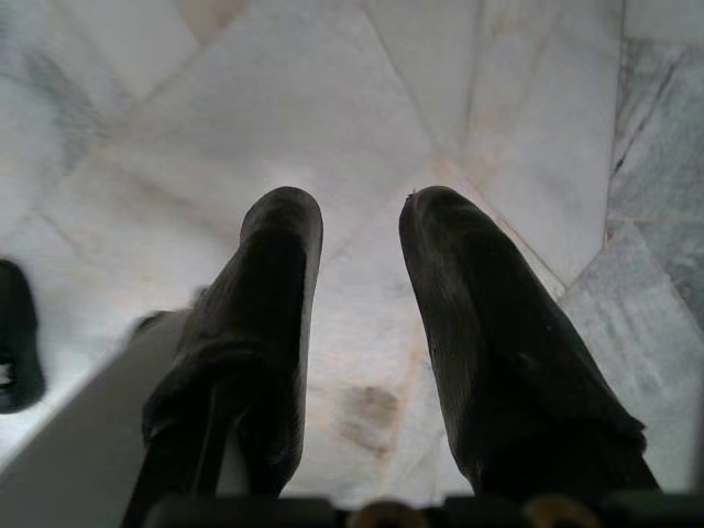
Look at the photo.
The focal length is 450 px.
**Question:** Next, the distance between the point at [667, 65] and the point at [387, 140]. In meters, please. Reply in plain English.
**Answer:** From the point at [667, 65] to the point at [387, 140] it is 0.499 m.

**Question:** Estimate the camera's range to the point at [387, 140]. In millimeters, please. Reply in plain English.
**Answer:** Measured from the camera, the point at [387, 140] is 666 mm away.

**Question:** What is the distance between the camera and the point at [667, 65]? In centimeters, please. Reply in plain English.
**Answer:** In this image, the depth of the point at [667, 65] is roughly 74.3 cm.

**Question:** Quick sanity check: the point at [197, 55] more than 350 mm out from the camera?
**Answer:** Yes

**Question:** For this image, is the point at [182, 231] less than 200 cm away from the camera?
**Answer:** Yes

